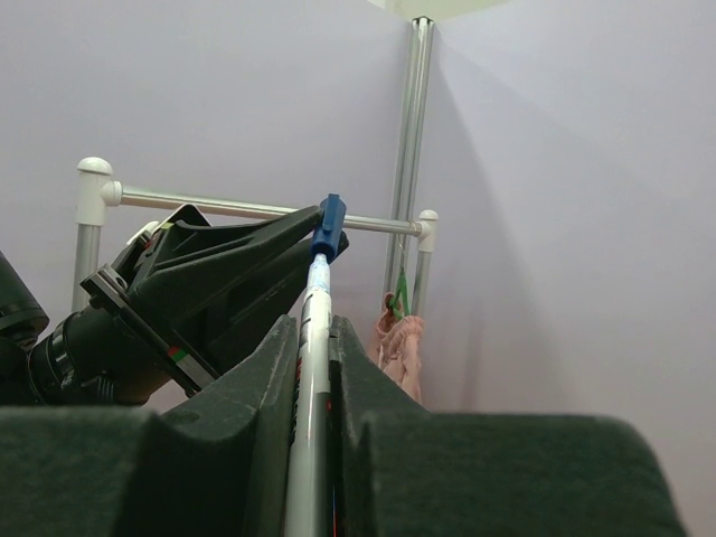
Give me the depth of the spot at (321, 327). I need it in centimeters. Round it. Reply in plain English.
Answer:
I'd estimate 13 centimetres.
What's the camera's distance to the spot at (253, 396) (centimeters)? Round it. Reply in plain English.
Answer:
Approximately 8 centimetres.
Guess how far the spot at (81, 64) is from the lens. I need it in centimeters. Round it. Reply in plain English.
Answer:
About 57 centimetres from the camera.
